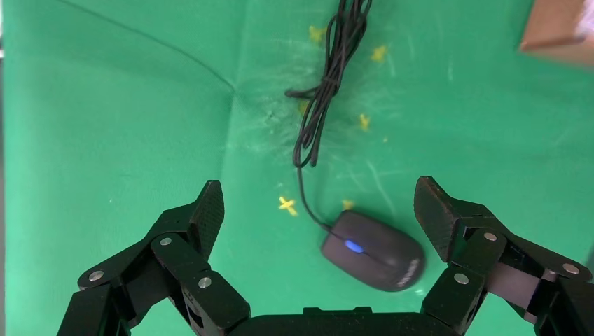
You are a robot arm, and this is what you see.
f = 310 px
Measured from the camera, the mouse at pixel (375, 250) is 291 mm away.
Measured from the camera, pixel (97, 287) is 82 mm away.
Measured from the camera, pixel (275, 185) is 268 mm away.
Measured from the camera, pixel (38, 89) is 216 mm away.
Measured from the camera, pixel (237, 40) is 232 mm away.
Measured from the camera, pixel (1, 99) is 214 mm away.
